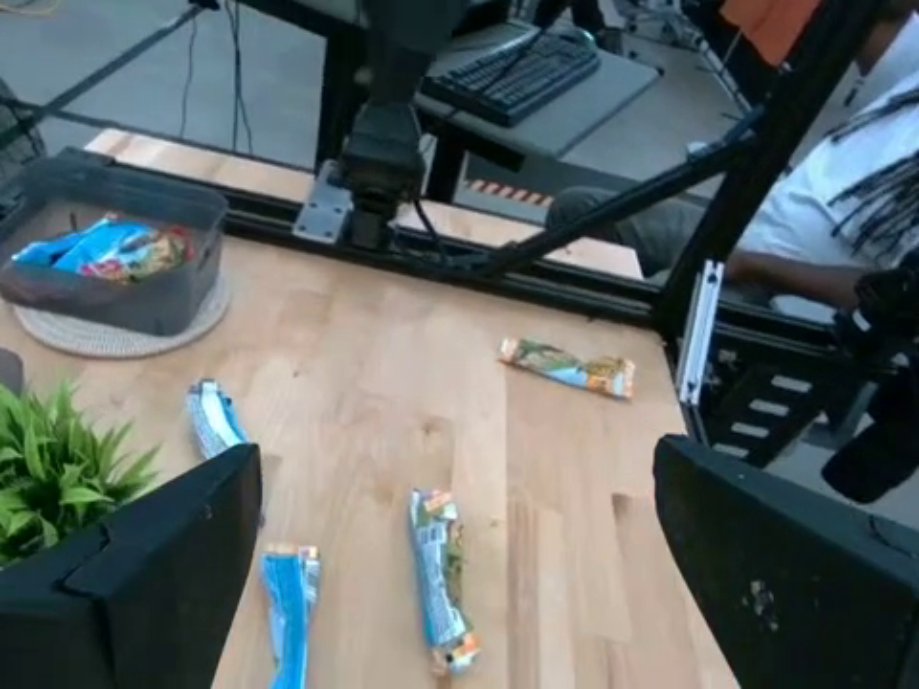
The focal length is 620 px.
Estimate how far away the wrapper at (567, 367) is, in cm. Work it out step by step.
Actual size ≈ 14.2 cm
Edges: (499, 354), (633, 380)
Size in pixels = √((633 - 499)² + (380 - 354)²) = 136 px
Depth = focal length · actual size / size in pixels = 620 · 14.2 / 136 = 64.7 cm
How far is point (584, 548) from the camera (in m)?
0.495
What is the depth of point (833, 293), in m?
1.043
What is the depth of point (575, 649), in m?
0.431
